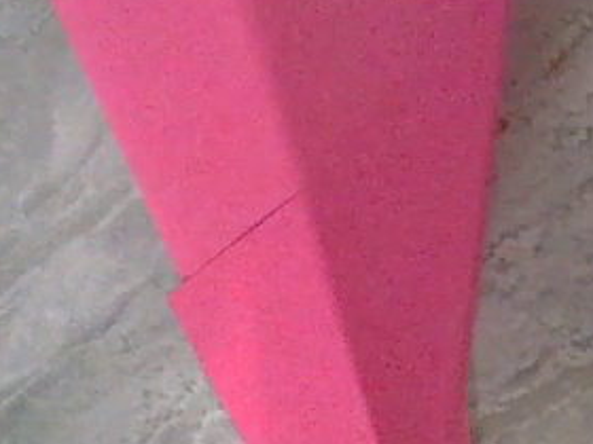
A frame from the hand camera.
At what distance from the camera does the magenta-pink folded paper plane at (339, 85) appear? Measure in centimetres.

10.8 cm.

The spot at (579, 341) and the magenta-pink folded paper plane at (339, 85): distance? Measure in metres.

0.044 m.

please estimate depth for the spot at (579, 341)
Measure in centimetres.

9.7 cm.

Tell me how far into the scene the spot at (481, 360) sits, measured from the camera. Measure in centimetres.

10.1 cm.

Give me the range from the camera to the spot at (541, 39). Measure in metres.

0.100 m.

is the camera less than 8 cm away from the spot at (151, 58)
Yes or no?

No.

